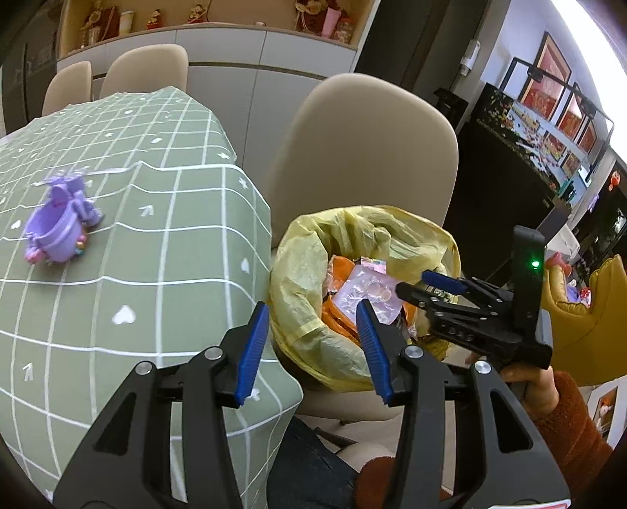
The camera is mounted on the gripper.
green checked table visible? Yes
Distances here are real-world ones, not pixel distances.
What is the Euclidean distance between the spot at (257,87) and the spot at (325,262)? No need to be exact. Somewhere around 103 centimetres.
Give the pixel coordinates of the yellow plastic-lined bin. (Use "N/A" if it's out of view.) (301,289)
